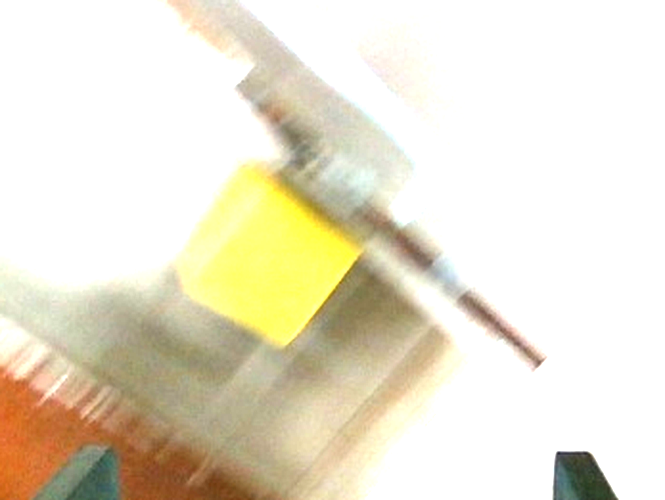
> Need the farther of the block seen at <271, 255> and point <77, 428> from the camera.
block seen at <271, 255>
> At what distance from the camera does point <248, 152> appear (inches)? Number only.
14.0
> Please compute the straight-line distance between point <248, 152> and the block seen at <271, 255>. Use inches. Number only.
2.3
